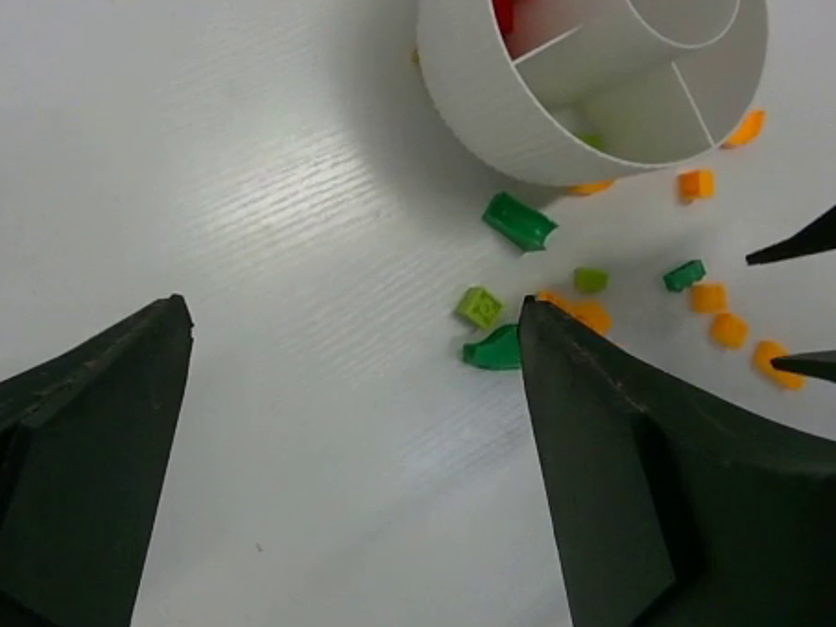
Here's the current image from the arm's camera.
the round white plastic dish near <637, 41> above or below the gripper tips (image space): above
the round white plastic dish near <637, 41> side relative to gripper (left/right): right
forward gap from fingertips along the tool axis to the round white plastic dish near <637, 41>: 6.1 inches
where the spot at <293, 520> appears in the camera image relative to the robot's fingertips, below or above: below
